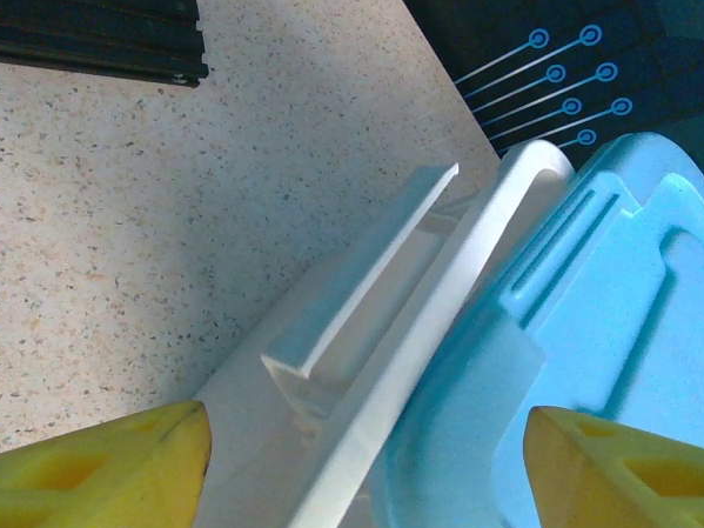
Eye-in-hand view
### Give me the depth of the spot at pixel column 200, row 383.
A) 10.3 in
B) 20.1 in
A

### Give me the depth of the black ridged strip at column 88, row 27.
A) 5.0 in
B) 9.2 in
B

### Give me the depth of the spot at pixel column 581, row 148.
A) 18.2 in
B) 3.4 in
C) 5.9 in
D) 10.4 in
A

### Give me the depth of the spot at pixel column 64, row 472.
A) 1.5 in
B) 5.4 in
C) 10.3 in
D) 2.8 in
D

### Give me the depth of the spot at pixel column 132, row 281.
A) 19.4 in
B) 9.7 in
B

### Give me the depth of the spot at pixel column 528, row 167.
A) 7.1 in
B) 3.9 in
A

